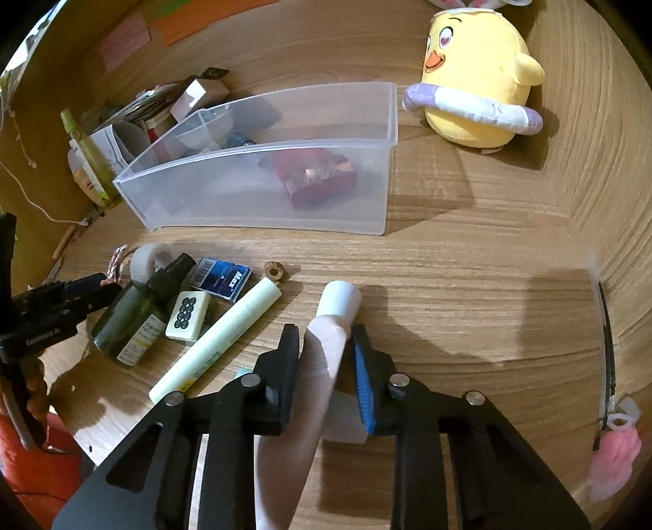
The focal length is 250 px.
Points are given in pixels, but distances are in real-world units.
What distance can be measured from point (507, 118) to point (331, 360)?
225 millimetres

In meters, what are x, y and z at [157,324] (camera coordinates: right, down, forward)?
(-0.108, 0.035, 0.139)

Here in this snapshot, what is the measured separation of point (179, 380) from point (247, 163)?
5.34 inches

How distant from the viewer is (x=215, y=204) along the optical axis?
0.604 ft

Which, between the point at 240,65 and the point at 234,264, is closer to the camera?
the point at 234,264

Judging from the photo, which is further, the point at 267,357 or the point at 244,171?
the point at 244,171

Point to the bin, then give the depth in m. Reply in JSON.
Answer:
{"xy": [261, 220], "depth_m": 0.191}

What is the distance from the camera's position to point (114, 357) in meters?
0.115

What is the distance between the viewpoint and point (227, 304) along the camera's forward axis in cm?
16.0

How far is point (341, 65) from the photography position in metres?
0.273

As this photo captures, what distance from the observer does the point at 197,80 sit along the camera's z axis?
9.94 inches

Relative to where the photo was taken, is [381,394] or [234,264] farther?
[234,264]

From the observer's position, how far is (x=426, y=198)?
0.188m

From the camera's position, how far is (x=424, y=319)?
131 mm

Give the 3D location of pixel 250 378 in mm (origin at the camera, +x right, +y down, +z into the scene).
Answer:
(-23, 36, 76)

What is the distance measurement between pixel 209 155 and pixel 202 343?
0.118 m

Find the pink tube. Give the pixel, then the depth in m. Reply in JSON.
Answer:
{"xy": [322, 355], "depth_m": 0.099}

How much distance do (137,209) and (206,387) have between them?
0.663 feet

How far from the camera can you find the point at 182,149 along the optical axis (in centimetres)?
25.3
